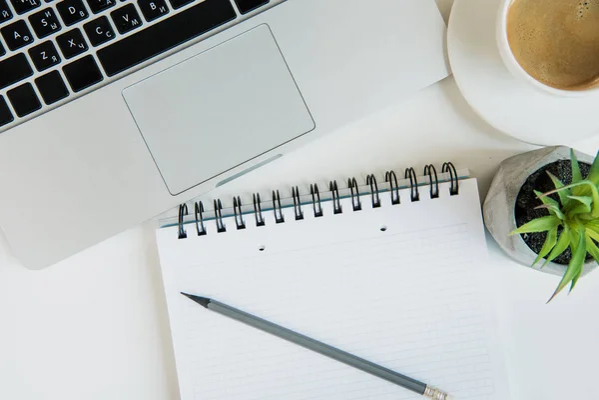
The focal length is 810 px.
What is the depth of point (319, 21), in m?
0.518
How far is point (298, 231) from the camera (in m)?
0.550
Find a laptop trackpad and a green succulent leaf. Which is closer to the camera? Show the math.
Laptop trackpad: pixel (219, 109), depth ≈ 52.4 cm
Green succulent leaf: pixel (573, 262), depth ≈ 45.8 cm
Depths: 45.8 < 52.4
Closer to the camera: green succulent leaf
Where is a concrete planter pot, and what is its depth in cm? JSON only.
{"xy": [507, 204], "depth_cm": 50.4}
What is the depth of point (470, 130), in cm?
55.7
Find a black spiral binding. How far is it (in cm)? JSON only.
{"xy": [317, 200], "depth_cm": 55.0}
